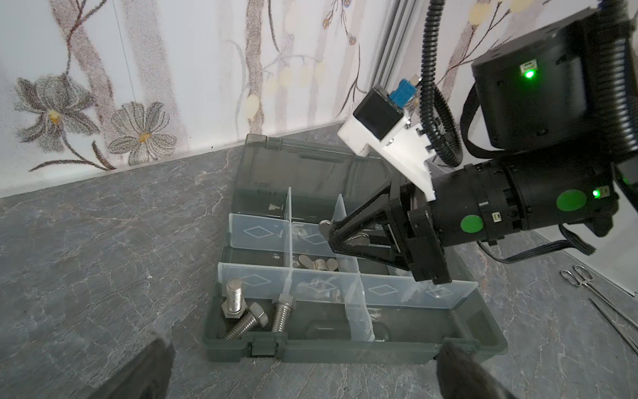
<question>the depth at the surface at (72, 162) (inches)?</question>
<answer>Close to 14.2 in.</answer>
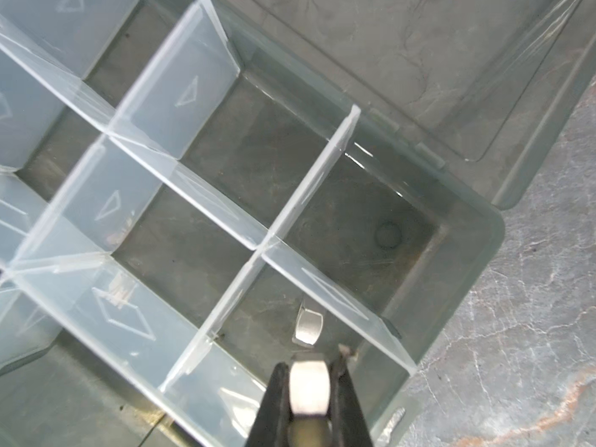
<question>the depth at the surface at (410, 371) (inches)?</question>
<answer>Close to 4.2 in.</answer>
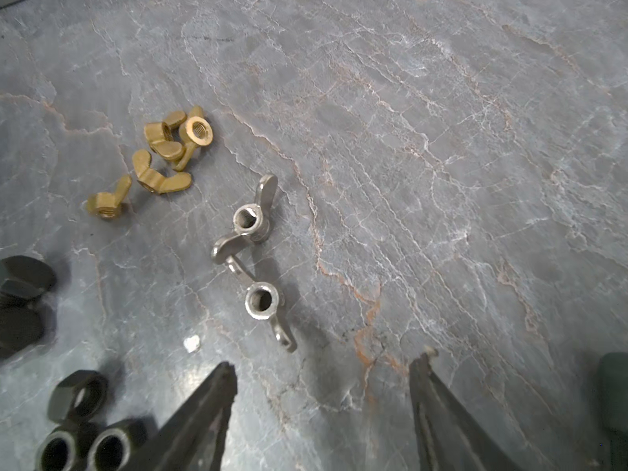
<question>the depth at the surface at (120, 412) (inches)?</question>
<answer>Close to 5.6 in.</answer>
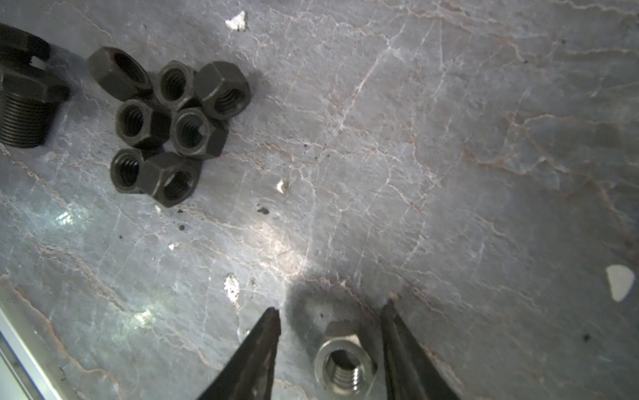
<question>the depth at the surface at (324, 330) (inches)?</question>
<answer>Close to 4.0 in.</answer>
